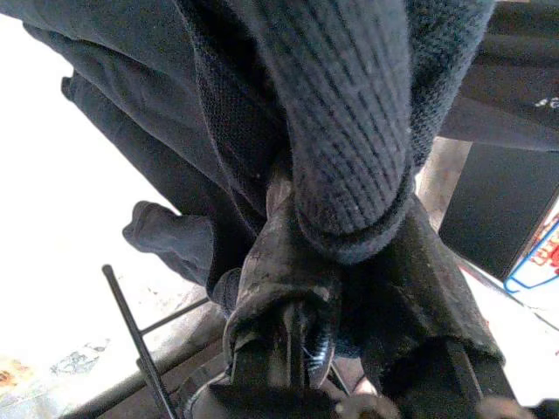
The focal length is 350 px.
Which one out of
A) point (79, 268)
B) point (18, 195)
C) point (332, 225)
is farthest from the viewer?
point (79, 268)

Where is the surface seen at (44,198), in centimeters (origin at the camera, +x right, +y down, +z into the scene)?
(-49.7, -1.6, 73.7)

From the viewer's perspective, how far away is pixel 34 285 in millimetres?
835

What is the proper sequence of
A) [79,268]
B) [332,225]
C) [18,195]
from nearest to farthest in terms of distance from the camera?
[332,225] < [18,195] < [79,268]

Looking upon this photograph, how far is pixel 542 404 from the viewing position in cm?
6.9

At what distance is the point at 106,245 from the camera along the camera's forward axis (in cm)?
89.5

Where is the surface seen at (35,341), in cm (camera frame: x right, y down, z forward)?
(-63.7, 35.2, 91.4)

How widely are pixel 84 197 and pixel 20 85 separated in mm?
267

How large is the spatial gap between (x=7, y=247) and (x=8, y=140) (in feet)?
0.823

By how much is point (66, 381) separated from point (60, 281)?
37.3 centimetres

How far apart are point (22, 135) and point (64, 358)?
679 mm

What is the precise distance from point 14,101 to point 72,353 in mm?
737

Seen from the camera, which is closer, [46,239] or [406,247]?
[406,247]

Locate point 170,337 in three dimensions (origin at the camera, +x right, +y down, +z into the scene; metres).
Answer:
(-0.359, 0.428, 1.149)

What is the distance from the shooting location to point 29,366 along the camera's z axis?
3.072ft

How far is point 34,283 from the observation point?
83.2 centimetres

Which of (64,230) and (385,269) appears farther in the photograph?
(64,230)

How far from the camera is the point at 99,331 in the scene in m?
1.038

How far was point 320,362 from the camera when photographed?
0.198 feet

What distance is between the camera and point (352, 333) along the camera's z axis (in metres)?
0.064

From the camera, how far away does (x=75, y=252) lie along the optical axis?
85.4cm

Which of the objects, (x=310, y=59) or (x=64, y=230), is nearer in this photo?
(x=310, y=59)
